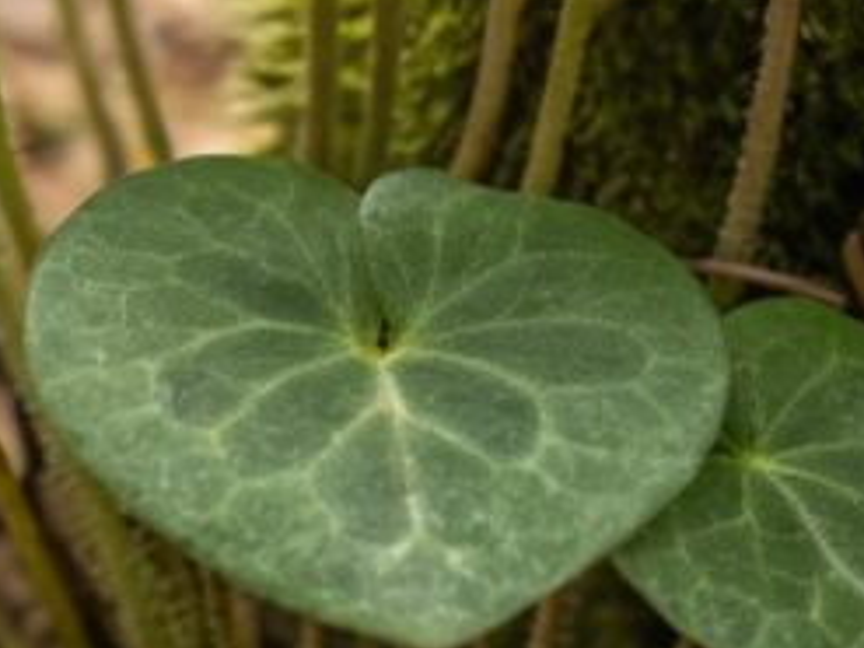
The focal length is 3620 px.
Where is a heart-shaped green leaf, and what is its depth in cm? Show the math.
Position in the image: (372, 383)
Opposite edges: (29, 327), (711, 432)
Span in pixels = √((711 - 29)² + (432 - 327)²) = 690 px
Real span ≈ 4.5 cm
Depth = focal length × real span / span in pixels = 3620 × 4.5 / 690 = 23.6 cm
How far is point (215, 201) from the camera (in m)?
0.25
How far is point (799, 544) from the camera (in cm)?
24.5
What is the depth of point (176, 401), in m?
0.24
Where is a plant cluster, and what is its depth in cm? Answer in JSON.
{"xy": [302, 302], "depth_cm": 24.7}
